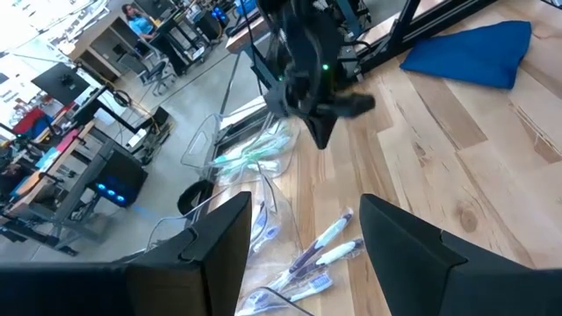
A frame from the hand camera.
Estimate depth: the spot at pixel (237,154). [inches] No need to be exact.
Approximately 28 in.
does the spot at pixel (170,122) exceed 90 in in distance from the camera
Yes.
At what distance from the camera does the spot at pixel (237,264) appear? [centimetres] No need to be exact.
Approximately 8 cm.
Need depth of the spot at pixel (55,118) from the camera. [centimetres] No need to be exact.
Approximately 351 cm.
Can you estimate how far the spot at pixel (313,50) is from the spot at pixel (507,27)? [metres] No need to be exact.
Approximately 0.37 m.
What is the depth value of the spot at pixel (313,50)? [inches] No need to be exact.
Approximately 13 in.
